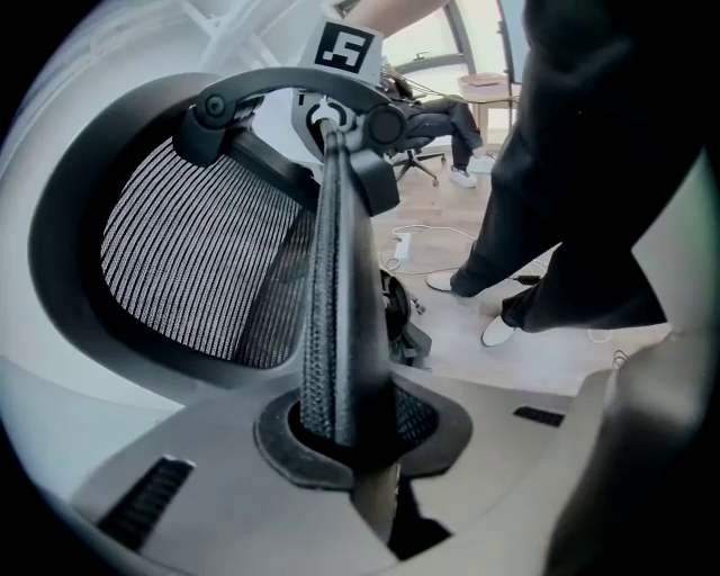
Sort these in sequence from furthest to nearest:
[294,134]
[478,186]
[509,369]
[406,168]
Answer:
[406,168]
[478,186]
[509,369]
[294,134]

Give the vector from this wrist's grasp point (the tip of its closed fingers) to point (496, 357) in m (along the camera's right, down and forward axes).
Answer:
(0.743, 0.336, 0.626)

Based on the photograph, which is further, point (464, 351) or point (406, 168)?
point (406, 168)

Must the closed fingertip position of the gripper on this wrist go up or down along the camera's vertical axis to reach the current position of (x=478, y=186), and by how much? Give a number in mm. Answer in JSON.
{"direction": "up", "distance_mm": 903}

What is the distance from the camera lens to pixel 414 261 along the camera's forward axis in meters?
1.164

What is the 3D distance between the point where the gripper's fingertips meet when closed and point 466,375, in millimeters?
987

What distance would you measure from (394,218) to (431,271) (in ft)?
1.972

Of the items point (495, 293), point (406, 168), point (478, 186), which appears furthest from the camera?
point (406, 168)

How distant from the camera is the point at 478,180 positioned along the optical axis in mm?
1155

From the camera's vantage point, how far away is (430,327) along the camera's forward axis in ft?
3.161

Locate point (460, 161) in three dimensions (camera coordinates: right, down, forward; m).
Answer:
(0.799, -0.983, 1.036)

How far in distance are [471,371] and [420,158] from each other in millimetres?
1827

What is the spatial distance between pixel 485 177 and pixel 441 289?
3.814ft

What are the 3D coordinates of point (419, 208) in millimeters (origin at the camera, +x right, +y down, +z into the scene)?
(507, -656, 1316)

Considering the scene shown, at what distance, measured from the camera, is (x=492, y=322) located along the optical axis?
2.598ft

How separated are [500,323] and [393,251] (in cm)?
86.1

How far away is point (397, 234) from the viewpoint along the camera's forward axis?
4.285 ft

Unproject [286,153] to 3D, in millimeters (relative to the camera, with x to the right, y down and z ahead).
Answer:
(-110, -201, 206)

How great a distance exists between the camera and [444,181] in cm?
130.3

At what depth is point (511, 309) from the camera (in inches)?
25.65

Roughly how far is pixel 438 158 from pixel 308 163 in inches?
75.62

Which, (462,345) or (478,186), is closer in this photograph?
(462,345)

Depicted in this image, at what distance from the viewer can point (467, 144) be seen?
0.832 meters

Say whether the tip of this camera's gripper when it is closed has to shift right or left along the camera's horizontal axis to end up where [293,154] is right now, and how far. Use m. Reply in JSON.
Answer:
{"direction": "left", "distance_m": 0.107}

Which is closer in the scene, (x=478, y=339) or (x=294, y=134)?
(x=294, y=134)

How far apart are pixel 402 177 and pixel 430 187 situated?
0.303 metres

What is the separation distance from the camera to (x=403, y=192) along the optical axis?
57.55 inches
